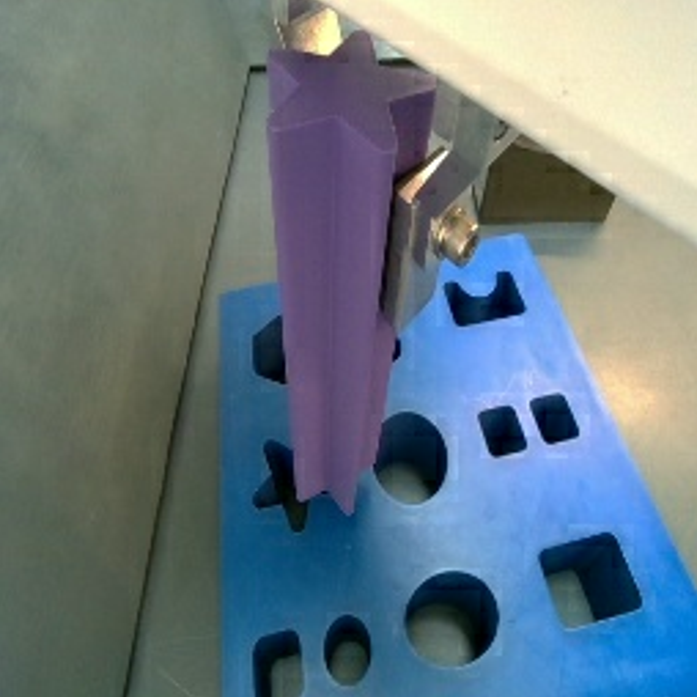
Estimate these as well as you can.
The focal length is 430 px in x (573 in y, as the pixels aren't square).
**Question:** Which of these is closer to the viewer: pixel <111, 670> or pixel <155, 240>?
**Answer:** pixel <111, 670>

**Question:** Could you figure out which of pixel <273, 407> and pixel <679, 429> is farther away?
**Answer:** pixel <679, 429>

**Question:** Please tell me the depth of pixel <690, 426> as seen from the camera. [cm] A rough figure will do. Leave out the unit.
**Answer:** 31

